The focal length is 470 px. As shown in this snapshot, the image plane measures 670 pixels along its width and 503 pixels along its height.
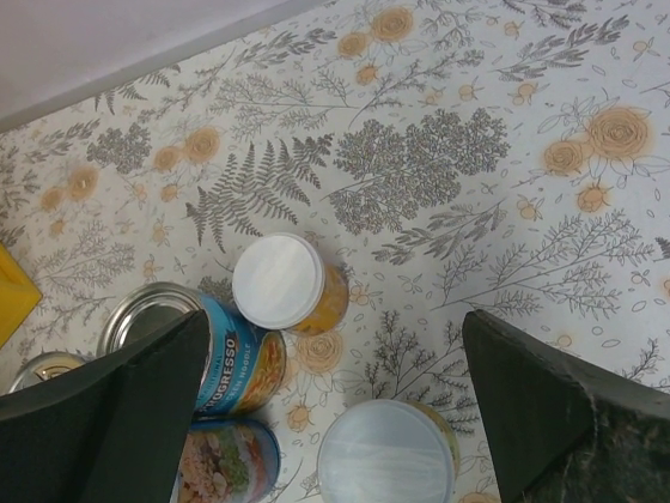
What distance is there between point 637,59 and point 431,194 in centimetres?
18.9

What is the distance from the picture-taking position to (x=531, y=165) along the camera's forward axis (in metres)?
0.362

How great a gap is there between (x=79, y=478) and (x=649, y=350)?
13.34 inches

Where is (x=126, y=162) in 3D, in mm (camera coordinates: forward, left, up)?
(492, 219, 93)

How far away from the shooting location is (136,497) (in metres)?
0.096

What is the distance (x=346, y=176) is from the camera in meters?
0.408

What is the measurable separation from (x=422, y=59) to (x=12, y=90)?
481 mm

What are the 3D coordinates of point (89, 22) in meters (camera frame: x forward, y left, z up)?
(0.489, 0.255, 0.238)

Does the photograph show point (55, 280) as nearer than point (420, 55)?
No

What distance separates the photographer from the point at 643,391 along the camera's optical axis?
83mm

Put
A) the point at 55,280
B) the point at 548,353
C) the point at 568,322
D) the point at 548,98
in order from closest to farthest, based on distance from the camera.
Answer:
the point at 548,353, the point at 568,322, the point at 548,98, the point at 55,280

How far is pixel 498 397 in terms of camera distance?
119mm

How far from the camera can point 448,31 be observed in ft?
1.378

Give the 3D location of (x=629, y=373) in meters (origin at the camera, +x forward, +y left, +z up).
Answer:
(0.302, -0.195, -0.080)

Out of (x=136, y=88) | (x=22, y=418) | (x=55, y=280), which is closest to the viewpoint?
(x=22, y=418)

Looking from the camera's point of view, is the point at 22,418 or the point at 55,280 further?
the point at 55,280

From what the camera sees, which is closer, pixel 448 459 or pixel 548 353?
pixel 548 353

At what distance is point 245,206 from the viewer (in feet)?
1.414

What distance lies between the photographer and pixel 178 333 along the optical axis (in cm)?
12.3

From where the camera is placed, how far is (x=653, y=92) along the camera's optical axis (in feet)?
1.149

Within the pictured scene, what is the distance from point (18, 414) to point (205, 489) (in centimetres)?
22.1

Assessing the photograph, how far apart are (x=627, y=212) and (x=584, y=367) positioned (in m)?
0.288

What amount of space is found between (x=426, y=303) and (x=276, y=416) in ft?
0.481
